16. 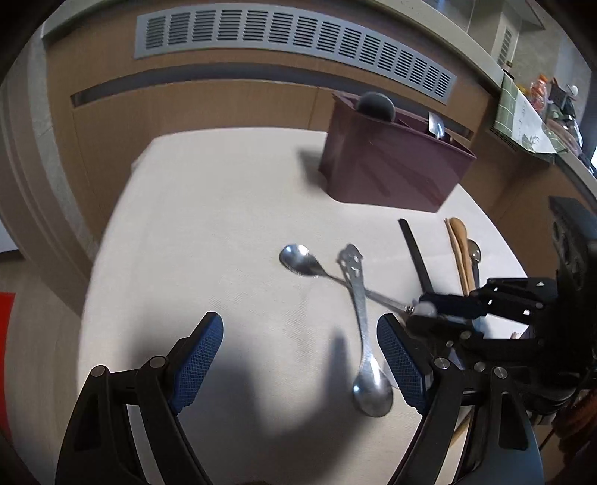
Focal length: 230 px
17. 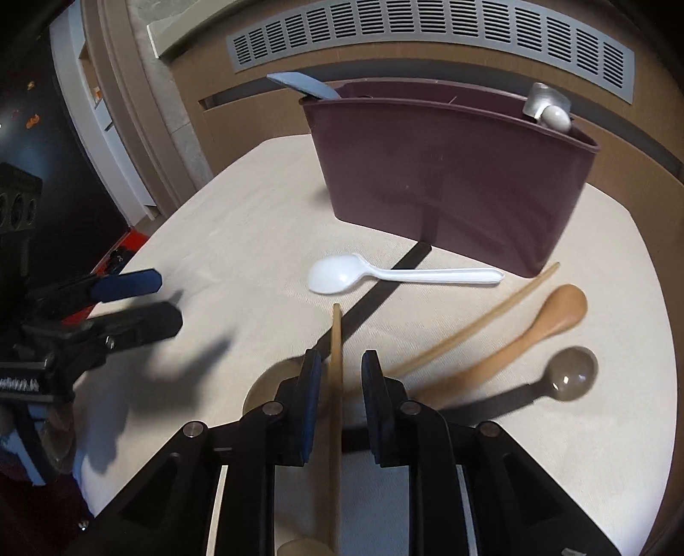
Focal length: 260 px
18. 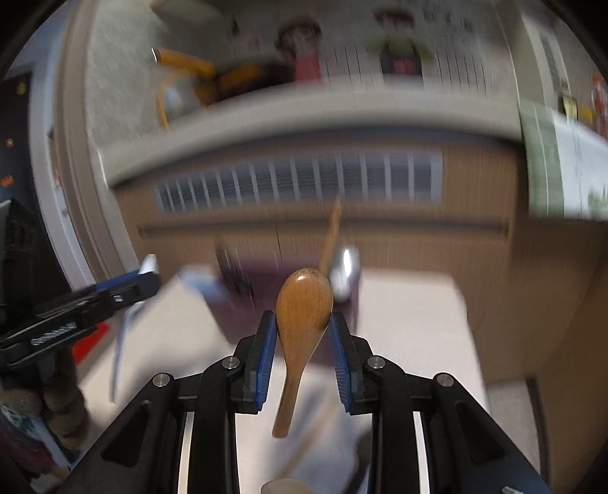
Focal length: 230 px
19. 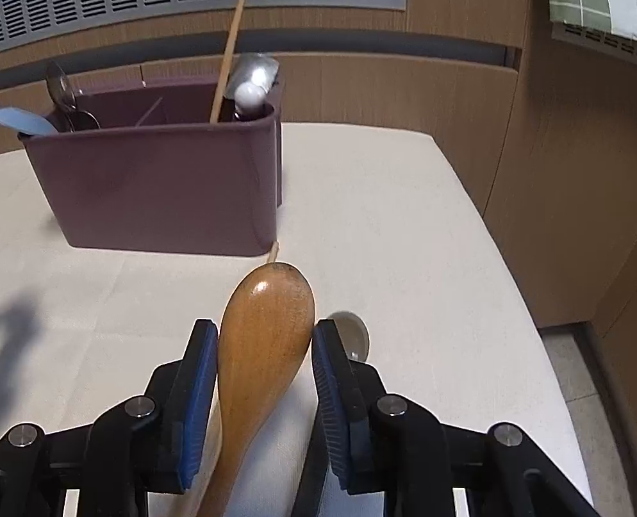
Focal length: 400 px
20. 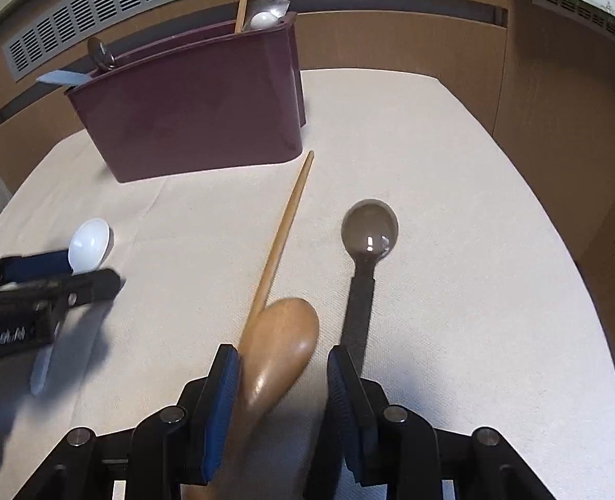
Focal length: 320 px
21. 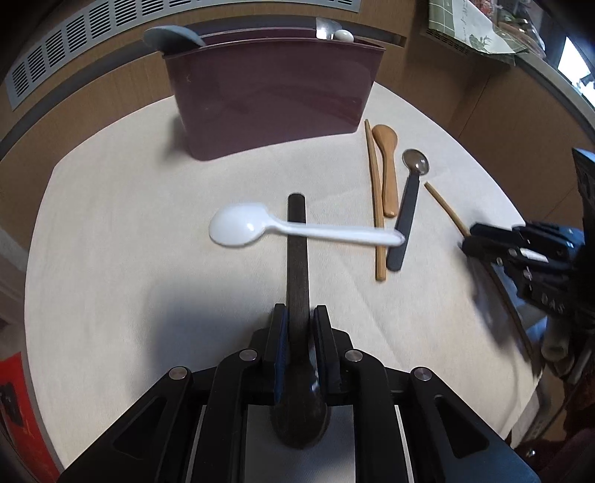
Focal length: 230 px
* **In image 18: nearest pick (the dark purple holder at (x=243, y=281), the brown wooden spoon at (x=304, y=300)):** the brown wooden spoon
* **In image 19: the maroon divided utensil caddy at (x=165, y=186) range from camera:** 23.7 centimetres
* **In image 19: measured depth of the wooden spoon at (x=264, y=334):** 12.5 centimetres
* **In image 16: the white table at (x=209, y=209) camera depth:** 20.6 centimetres
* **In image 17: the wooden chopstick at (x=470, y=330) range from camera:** 13.8 centimetres
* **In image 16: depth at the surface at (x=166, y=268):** 15.8 centimetres
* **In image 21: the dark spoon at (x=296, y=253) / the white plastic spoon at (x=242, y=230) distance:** 3.7 centimetres
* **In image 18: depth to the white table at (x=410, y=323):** 31.2 centimetres
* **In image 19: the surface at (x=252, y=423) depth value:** 11.4 centimetres
